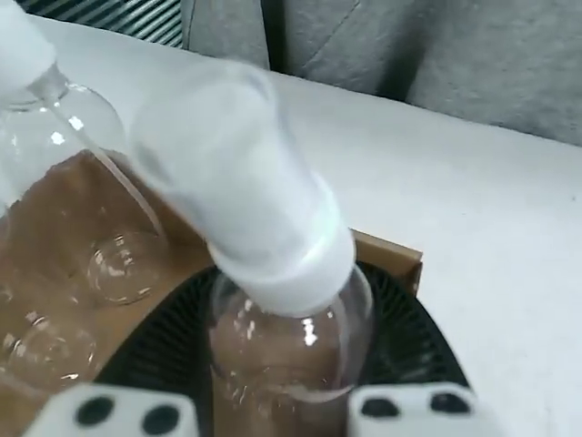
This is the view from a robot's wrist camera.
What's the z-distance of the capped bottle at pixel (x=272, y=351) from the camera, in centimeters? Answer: 10.3
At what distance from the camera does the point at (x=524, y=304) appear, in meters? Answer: 0.185
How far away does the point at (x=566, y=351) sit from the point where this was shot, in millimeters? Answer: 173
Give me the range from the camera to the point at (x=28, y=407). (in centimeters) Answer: 15.1
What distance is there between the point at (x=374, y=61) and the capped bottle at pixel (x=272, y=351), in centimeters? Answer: 22.4
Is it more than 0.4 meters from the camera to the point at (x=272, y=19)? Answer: nope
